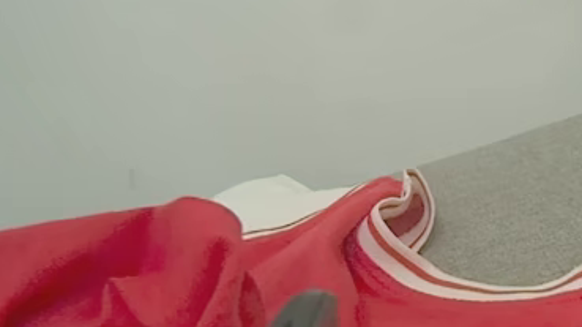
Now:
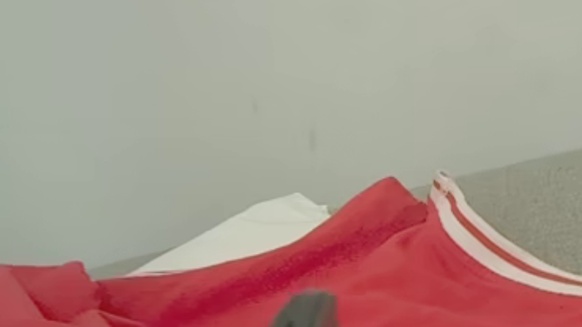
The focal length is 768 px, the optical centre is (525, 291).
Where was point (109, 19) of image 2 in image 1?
out of view
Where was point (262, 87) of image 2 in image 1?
[69, 128]
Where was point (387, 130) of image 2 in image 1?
[206, 163]
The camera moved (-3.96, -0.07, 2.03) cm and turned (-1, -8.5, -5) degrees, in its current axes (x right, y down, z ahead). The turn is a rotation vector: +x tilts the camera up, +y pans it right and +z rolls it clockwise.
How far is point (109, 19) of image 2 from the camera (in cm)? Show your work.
In image 1: out of view, so can't triangulate
Depth by eye ≈ 54.7 cm
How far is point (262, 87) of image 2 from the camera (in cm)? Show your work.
In image 1: (69, 128)
Lens distortion: too large to triangulate
Depth by eye ≈ 57.8 cm
